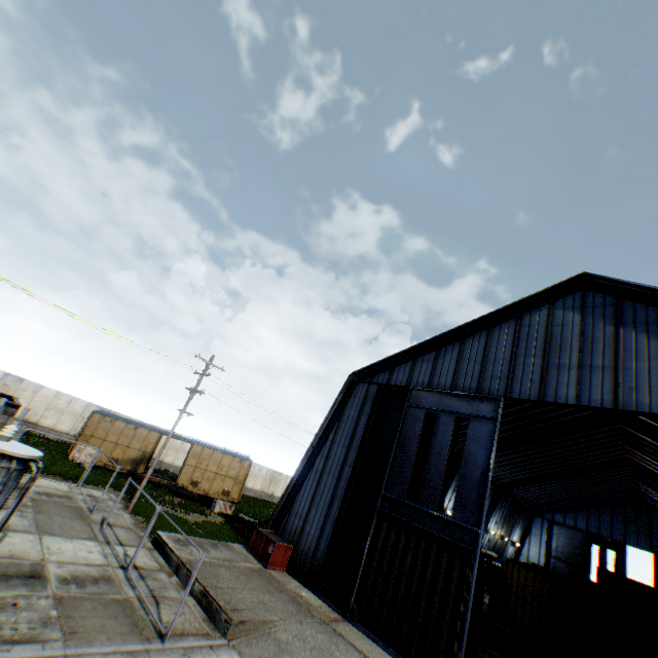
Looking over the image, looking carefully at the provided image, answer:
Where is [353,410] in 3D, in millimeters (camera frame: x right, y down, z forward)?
(1449, 4903, 19734)

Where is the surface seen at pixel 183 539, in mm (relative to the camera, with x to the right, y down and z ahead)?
(-6747, 9751, 15258)

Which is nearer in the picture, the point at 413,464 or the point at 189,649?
the point at 189,649

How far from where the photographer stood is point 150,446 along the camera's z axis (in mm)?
25625

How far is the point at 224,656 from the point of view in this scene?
923 cm

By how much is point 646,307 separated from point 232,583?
19.6m

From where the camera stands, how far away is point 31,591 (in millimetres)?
8688

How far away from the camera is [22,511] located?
12.9m

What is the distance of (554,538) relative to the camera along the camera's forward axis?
4616cm

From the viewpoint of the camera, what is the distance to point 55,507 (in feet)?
47.3

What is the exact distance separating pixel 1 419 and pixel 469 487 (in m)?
17.8

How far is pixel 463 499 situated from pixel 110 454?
24.4 meters

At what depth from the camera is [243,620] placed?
10.5m

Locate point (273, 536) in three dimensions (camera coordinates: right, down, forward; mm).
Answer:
(-2876, 10833, 17203)

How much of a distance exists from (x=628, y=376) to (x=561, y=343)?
102 inches

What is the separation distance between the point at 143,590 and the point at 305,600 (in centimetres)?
663

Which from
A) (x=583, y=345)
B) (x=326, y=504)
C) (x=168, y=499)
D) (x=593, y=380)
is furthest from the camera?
(x=168, y=499)

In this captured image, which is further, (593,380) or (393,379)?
(393,379)

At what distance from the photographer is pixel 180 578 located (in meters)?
12.5

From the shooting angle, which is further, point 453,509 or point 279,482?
point 279,482

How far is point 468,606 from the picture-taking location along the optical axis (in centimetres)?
1161

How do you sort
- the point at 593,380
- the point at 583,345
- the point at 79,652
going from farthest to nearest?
the point at 583,345
the point at 593,380
the point at 79,652

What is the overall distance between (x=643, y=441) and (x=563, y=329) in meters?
21.3
